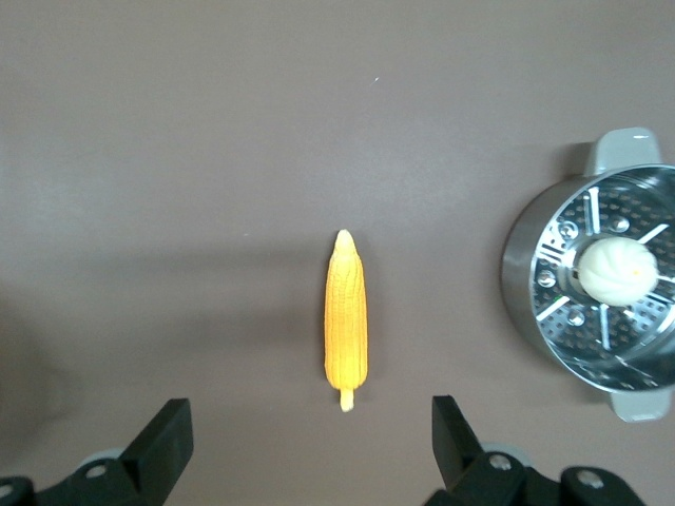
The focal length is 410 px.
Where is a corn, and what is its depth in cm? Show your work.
Pixel: (345, 316)
Opposite edges: (346, 230), (346, 411)
Size in pixels = 411 - 230 = 181 px
True size ≈ 21.1 cm
Depth = focal length × true size / size in pixels = 410 × 21.1 / 181 = 47.8 cm
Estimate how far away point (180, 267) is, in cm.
48.1
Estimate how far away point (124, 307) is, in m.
0.48
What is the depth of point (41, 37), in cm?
45.4
